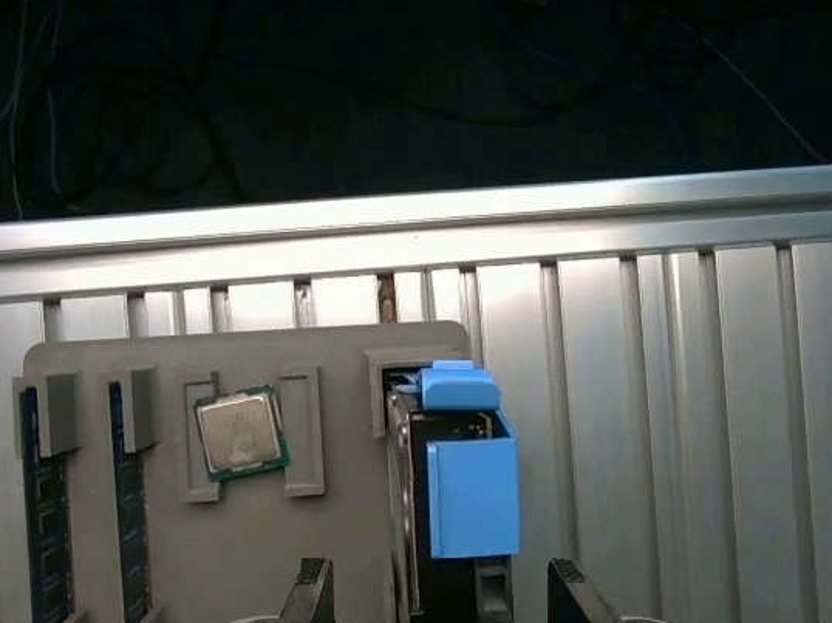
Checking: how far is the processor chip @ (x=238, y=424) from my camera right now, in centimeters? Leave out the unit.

27.3

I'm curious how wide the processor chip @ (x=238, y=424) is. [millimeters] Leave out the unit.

35

